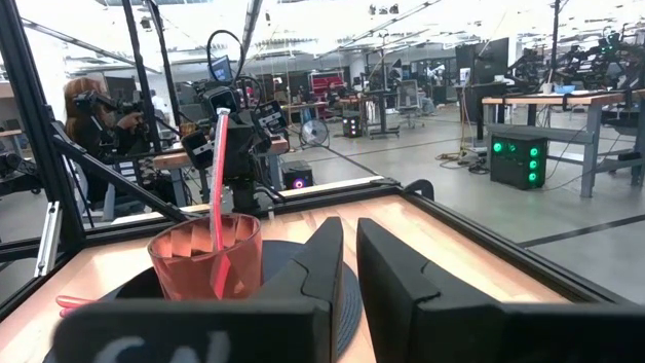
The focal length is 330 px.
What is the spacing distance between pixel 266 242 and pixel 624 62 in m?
3.631

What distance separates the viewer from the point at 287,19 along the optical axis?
5051 millimetres

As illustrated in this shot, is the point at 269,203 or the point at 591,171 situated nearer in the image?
the point at 269,203

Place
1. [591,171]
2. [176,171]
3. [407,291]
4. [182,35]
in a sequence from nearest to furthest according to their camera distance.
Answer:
1. [407,291]
2. [176,171]
3. [591,171]
4. [182,35]

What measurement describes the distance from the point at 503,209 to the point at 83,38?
5.077m

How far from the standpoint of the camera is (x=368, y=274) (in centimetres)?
9.1

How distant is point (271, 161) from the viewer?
2.292 meters

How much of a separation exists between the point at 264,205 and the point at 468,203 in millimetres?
2514

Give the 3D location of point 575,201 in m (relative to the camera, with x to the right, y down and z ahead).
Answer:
(2.039, 0.157, 2.663)

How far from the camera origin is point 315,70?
533.3 cm

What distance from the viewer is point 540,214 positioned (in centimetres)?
252.4

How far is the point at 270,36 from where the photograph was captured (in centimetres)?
510.4

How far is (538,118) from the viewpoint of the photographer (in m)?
3.375

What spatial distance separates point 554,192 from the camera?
9.412 ft

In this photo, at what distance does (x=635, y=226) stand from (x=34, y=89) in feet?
10.139

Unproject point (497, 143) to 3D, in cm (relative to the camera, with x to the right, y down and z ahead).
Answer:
(170.0, -36.9, 321.3)

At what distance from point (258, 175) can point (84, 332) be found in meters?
0.764

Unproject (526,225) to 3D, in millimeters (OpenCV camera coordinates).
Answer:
(1464, 317, 2378)

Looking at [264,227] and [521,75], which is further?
[521,75]

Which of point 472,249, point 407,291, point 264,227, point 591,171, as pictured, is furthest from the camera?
point 591,171

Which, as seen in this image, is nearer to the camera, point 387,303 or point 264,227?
point 387,303

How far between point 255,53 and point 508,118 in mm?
3696

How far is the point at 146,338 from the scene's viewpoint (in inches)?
1.32
